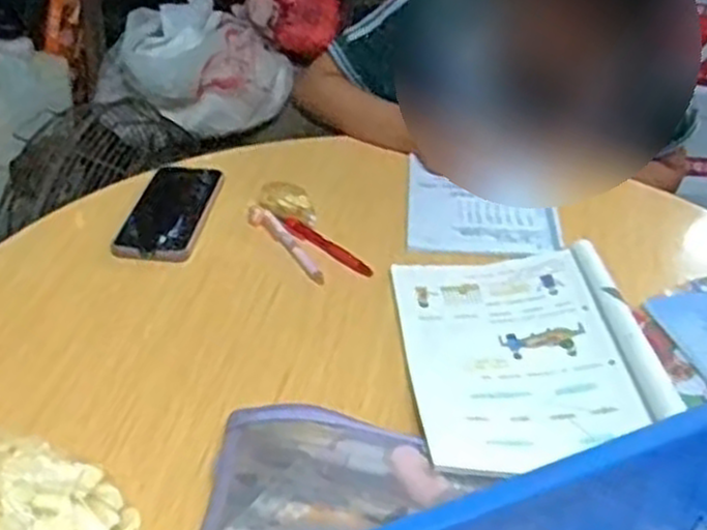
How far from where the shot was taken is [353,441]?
605mm

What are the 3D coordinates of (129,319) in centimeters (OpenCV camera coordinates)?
(-20.6, 5.0, 74.9)

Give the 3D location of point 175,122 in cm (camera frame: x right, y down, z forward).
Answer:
(-31.8, -25.4, 144.9)

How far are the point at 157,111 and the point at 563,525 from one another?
1.124 meters

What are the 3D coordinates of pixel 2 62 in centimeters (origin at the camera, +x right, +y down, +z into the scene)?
(-62.0, -35.8, 142.8)

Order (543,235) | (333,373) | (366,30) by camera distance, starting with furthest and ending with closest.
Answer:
(366,30) → (543,235) → (333,373)

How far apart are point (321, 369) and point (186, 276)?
0.186 m

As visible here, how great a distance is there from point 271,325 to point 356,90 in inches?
17.18

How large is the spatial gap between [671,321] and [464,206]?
273 millimetres

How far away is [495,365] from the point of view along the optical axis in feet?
2.256

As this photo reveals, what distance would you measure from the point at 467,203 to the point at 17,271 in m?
0.482

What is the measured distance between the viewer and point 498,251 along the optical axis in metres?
0.835

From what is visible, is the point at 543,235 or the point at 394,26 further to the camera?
the point at 394,26

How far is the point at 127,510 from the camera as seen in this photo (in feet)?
1.763

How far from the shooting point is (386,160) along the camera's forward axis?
100.4 cm

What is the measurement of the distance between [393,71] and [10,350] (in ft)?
1.880

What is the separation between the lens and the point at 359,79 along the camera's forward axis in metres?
1.058

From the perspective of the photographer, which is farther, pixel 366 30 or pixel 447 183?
pixel 366 30

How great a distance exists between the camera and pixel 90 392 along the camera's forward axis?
0.669 metres

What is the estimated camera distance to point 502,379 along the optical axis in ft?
2.214

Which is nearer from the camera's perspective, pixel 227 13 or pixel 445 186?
pixel 445 186

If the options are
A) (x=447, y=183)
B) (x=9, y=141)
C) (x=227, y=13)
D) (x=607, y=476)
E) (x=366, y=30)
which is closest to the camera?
(x=607, y=476)

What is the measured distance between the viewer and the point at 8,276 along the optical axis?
2.606 ft
